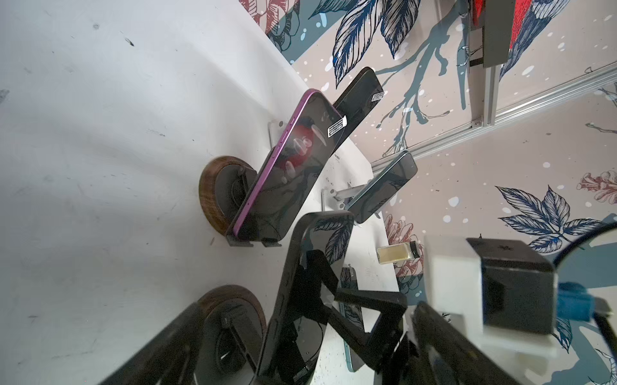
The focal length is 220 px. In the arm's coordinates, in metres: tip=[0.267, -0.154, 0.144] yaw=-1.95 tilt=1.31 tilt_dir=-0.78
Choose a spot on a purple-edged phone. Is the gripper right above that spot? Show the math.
Purple-edged phone: pixel (290, 166)
Where the gripper would land: (156, 328)
Error right in the image ≈ 0.028 m
Error up in the image ≈ 0.119 m
Image right, in the arm's axes = (cos(yaw), sin(yaw)) = (cos(-1.95), sin(-1.95)) = (-0.370, -0.929)
Image up, in the arm's axes = (-sin(yaw), cos(yaw)) = (0.929, -0.370)
Move = error right × image right + error up × image up = 0.028 × (-0.370, -0.929) + 0.119 × (0.929, -0.370) = (0.100, -0.070) m
Target = tip + move = (0.267, -0.154) + (0.100, -0.070) = (0.367, -0.224) m
Length of the move = √(0.100² + (-0.070)²) = 0.122 m
Lined up (within 0.02 m)? 0.122 ≥ 0.02, so no
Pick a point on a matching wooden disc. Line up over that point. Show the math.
Matching wooden disc: pixel (208, 190)
Where the gripper would land: (156, 328)
Error right in the image ≈ 0.001 m
Error up in the image ≈ 0.113 m
Image right, in the arm's axes = (cos(yaw), sin(yaw)) = (cos(-1.95), sin(-1.95)) = (-0.370, -0.929)
Image up, in the arm's axes = (-sin(yaw), cos(yaw)) = (0.929, -0.370)
Move = error right × image right + error up × image up = 0.001 × (-0.370, -0.929) + 0.113 × (0.929, -0.370) = (0.105, -0.043) m
Target = tip + move = (0.267, -0.154) + (0.105, -0.043) = (0.372, -0.197) m
Length of the move = √(0.105² + (-0.043)²) = 0.113 m
Lined up before the move (within 0.02 m)? 0.113 ≥ 0.02, so no
